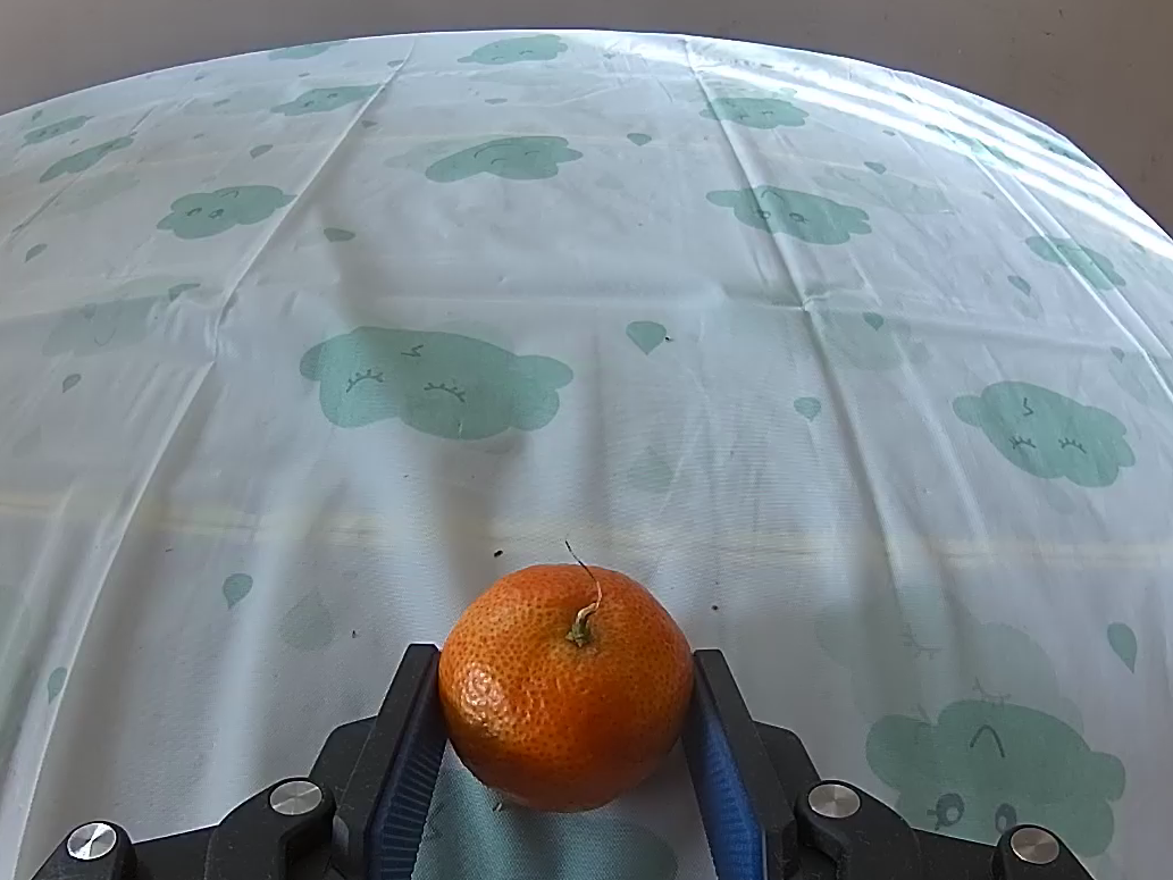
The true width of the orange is 3.9 centimeters.
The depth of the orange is 9.8 centimeters.
